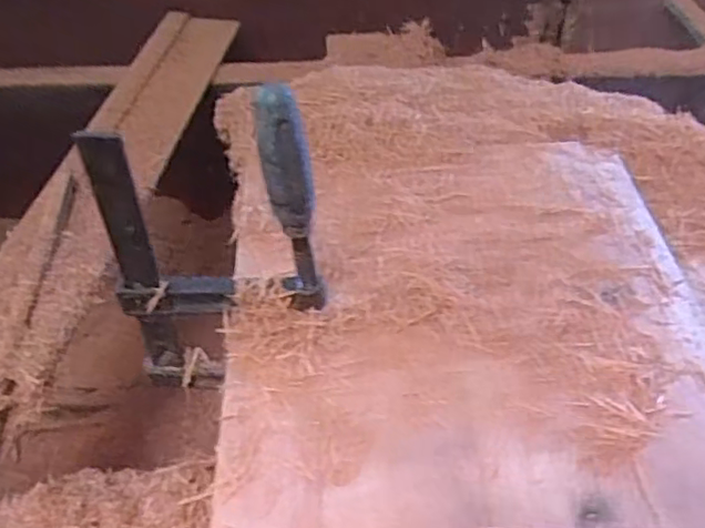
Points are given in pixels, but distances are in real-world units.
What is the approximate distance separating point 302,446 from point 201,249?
142.1cm

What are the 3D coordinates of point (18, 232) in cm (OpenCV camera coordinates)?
(-45.5, -4.3, 92.2)

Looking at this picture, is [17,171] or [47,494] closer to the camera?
[47,494]

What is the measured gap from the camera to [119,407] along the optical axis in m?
1.369

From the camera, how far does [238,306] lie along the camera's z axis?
0.542 m

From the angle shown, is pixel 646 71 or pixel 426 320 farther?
pixel 646 71

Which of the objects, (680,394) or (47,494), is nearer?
(680,394)

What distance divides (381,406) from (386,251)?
164 millimetres

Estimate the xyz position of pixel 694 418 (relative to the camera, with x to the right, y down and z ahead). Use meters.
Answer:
(0.252, 0.114, 0.499)

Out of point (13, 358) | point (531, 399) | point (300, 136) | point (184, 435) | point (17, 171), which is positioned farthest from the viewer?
point (17, 171)

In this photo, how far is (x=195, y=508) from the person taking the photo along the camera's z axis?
24.15 inches

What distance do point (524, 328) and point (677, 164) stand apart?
31.7 centimetres

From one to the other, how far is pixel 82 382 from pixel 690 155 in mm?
1223

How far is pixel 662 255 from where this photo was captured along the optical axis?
62.9cm

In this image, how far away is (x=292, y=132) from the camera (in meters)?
0.421

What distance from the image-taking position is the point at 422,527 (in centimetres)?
44.0

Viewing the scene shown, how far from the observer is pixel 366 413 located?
1.638 ft

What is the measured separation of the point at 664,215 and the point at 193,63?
0.922m

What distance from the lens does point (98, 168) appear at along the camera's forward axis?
0.453 metres

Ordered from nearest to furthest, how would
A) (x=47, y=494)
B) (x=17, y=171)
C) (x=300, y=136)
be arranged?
(x=300, y=136), (x=47, y=494), (x=17, y=171)

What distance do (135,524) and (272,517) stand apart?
0.246 meters

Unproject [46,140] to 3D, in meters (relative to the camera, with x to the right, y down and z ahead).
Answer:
(-0.603, -0.243, 1.331)

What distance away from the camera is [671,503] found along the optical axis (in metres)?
0.447
